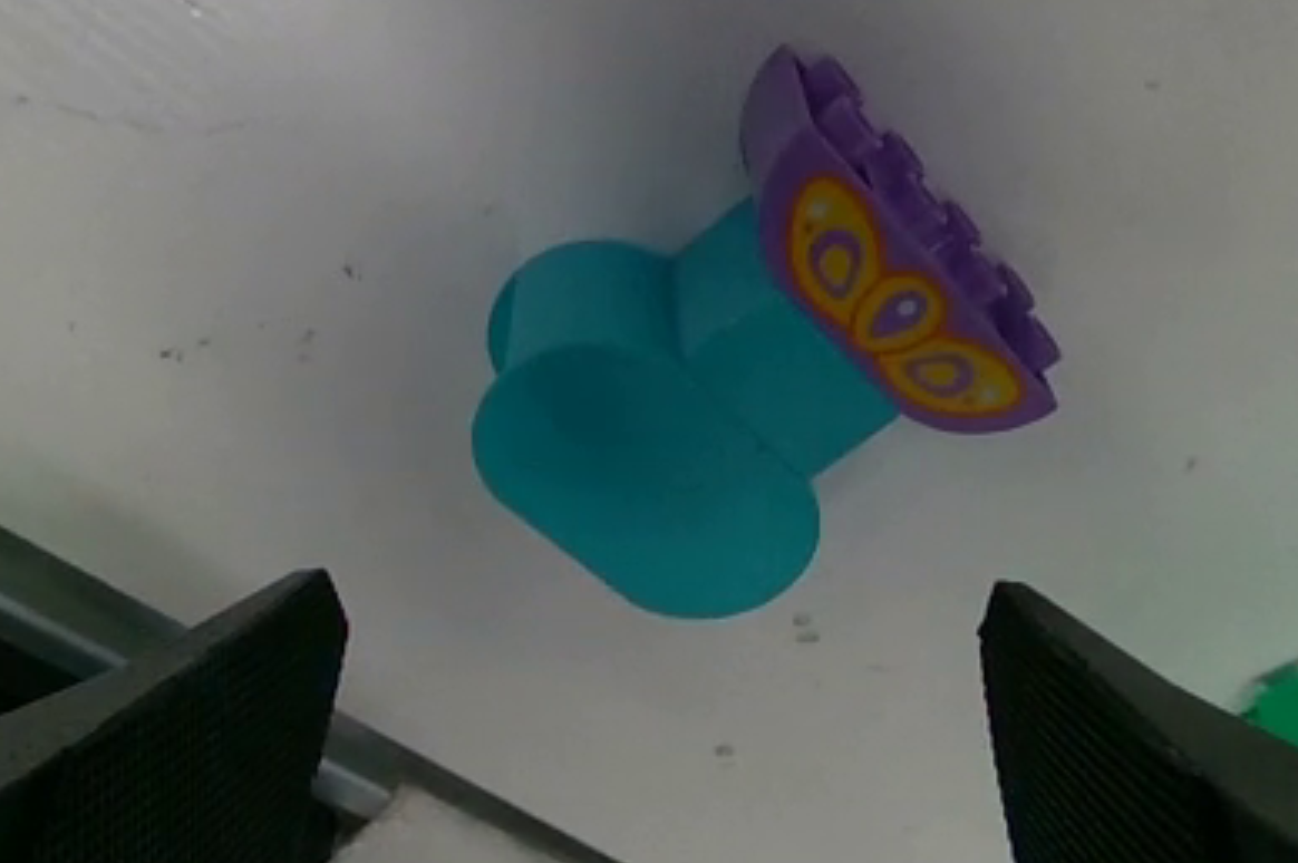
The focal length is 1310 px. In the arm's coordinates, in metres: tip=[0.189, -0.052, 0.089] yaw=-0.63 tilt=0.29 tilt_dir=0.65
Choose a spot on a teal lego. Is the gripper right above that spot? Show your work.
Teal lego: pixel (650, 449)
Spot straight below the gripper: (640, 346)
Gap right in the image ≈ 0.001 m
Gap up in the image ≈ -0.018 m
Image right, in the arm's axes = (cos(yaw), sin(yaw)) = (cos(-0.63), sin(-0.63)) = (0.808, -0.589)
Image up, in the arm's axes = (-sin(yaw), cos(yaw)) = (0.589, 0.808)
Move = gap right * image right + gap up * image up = 0.001 * (0.808, -0.589) + (-0.018) * (0.589, 0.808) = (-0.010, -0.015) m
Target = tip + move = (0.189, -0.052) + (-0.010, -0.015) = (0.179, -0.067) m
Distance to move = sqrt((-0.010)^2 + (-0.015)^2) = 0.018 m
Lined up (within 0.02 m)? 0.018 < 0.02, so yes
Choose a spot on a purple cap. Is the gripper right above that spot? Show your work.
Purple cap: pixel (911, 275)
Spot straight below the gripper: (640, 346)
Gap right in the image ≈ 0.039 m
Gap up in the image ≈ 0.012 m
Image right, in the arm's axes = (cos(yaw), sin(yaw)) = (cos(-0.63), sin(-0.63)) = (0.808, -0.589)
Image up, in the arm's axes = (-sin(yaw), cos(yaw)) = (0.589, 0.808)
Move = gap right * image right + gap up * image up = 0.039 * (0.808, -0.589) + 0.012 * (0.589, 0.808) = (0.039, -0.013) m
Target = tip + move = (0.189, -0.052) + (0.039, -0.013) = (0.228, -0.065) m
Distance to move = sqrt(0.039^2 + (-0.013)^2) = 0.041 m
Lined up (within 0.02 m)? 0.041 >= 0.02, so no
